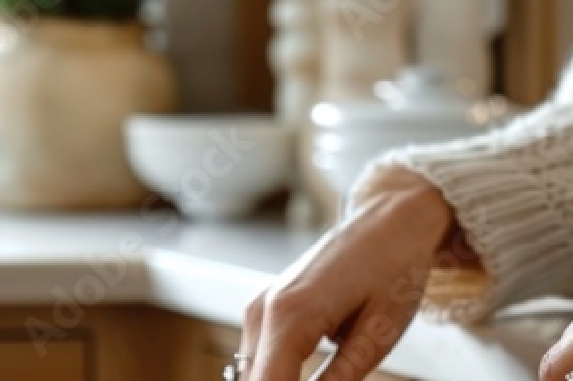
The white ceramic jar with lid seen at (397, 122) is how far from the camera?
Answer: ~233.5 cm
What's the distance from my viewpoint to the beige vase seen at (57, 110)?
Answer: ~292.9 cm
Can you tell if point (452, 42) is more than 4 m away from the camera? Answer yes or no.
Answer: No
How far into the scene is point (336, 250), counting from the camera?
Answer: ~168.5 cm
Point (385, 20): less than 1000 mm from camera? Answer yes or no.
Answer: No
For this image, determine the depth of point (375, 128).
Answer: ~233.4 cm
